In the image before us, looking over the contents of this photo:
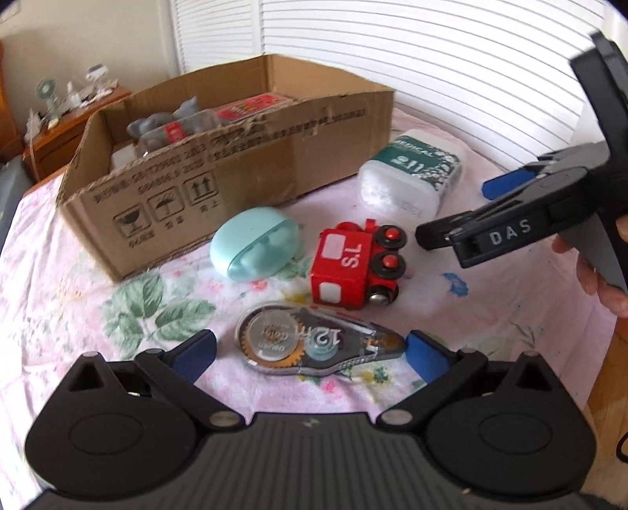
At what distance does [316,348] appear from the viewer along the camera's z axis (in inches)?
5.44

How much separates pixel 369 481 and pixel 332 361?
97 millimetres

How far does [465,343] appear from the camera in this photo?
14.8 cm

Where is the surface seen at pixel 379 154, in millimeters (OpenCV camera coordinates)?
(51, -81, 203)

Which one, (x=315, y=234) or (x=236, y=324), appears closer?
(x=236, y=324)

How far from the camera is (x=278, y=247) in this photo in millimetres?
178

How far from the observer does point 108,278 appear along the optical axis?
18.0cm

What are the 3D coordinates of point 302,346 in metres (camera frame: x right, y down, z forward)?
(-0.004, 0.041, 0.140)

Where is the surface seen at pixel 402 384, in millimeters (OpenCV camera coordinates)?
(47, 62, 137)

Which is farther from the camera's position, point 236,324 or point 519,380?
point 236,324

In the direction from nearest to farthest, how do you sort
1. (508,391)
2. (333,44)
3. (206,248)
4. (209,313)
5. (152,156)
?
(508,391) < (152,156) < (209,313) < (206,248) < (333,44)

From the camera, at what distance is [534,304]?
16.0 centimetres

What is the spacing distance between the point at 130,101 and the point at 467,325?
16.55 inches

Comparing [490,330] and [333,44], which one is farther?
[333,44]

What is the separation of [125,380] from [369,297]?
120mm

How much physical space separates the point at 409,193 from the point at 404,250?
3.9 centimetres

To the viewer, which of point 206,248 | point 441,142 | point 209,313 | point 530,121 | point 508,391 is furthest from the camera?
point 530,121

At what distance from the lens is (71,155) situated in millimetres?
739

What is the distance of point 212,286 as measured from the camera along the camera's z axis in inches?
7.01

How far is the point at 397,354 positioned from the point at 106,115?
0.399m

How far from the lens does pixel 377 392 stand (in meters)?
0.136

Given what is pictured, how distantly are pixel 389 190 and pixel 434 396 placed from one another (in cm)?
15.9

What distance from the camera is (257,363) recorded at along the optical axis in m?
0.139
